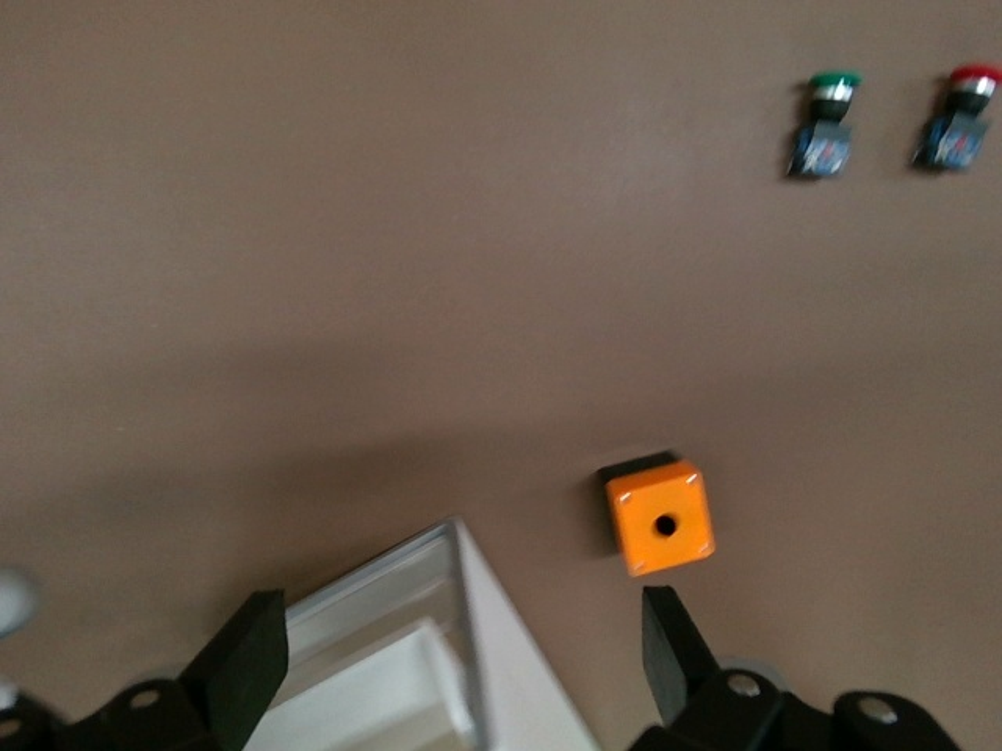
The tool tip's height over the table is 14.5 inches.
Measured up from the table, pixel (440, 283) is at 0.0 inches.
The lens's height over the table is 20.3 inches.
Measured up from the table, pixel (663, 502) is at 2.4 inches.
